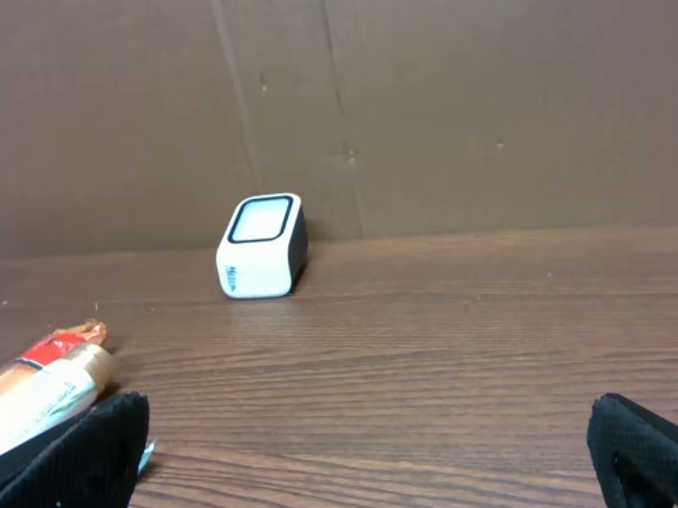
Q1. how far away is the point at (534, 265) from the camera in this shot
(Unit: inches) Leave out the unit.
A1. 19.8

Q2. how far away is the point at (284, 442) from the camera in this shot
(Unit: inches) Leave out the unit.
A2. 13.4

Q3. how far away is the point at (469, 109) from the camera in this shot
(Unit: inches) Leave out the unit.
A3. 21.6

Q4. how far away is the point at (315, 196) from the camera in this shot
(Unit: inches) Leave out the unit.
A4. 26.0

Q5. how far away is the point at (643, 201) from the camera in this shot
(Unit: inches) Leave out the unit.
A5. 21.1

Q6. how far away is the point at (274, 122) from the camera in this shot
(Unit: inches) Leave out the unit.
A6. 24.7

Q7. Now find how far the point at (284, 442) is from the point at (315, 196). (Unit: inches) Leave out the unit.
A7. 15.4

